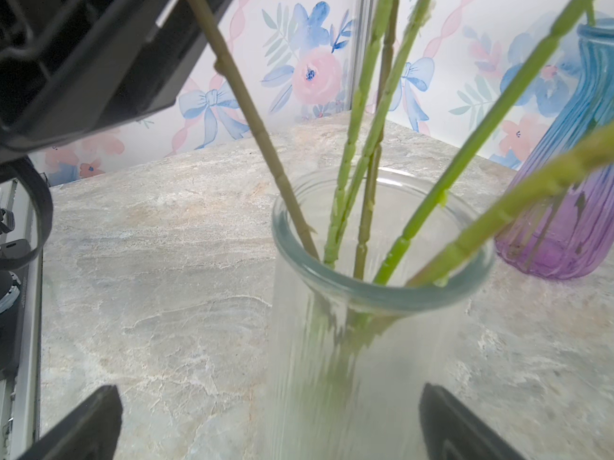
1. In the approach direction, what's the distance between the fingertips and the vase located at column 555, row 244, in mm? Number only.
219
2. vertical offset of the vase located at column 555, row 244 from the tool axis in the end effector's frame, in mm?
down: 80
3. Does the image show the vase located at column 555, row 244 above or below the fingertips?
above
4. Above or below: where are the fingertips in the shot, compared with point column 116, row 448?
above
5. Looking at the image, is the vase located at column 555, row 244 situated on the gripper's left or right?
right
